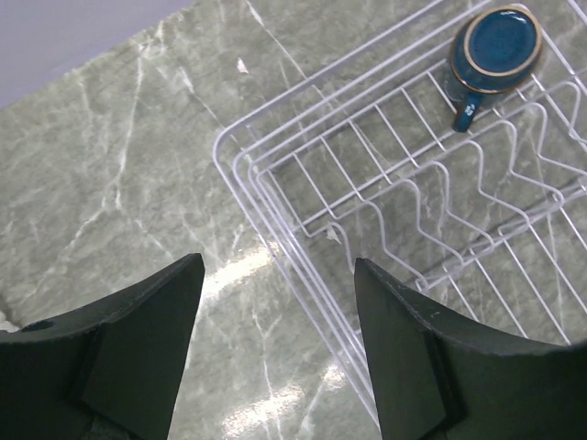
1. For the blue mug to end up at the dish rack at pixel 351,167, does it shift right or left?
left
2. On the screen, to get to the dish rack at pixel 351,167, which vertical direction does the blue mug need to take?
down
